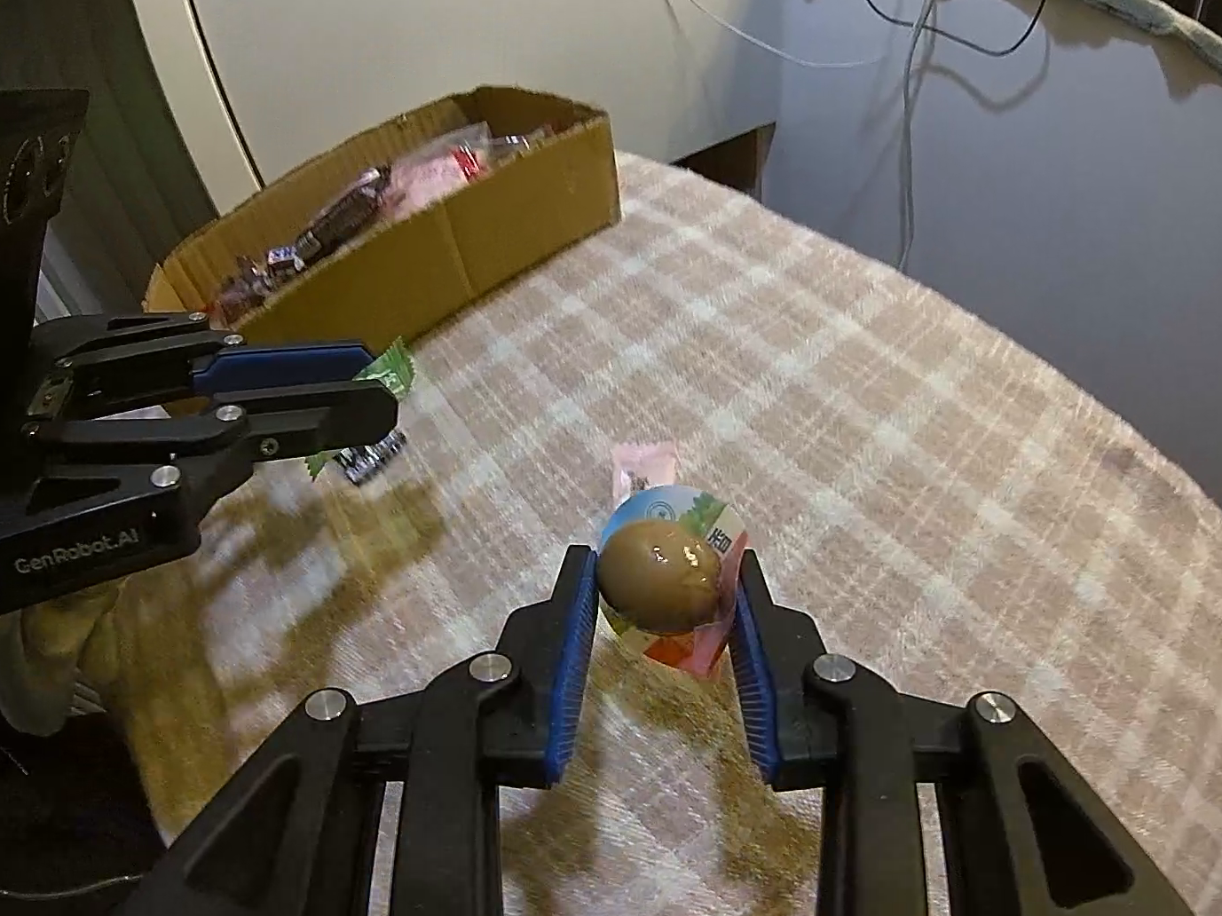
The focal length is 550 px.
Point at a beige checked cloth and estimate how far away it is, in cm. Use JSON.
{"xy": [968, 524], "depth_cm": 16.7}
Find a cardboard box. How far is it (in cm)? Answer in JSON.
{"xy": [376, 291], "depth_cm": 21.1}
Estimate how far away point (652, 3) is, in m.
0.45
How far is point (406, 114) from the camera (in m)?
0.31
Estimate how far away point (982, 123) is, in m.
0.46
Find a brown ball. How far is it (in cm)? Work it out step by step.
Position in the image: (658, 576)
Endpoints: (597, 576), (719, 576)
Span in pixels = 719 - 597 = 122 px
Physical span: about 2.6 cm
Depth = focal length * physical span / span in pixels = 550 * 2.6 / 122 = 11.7 cm
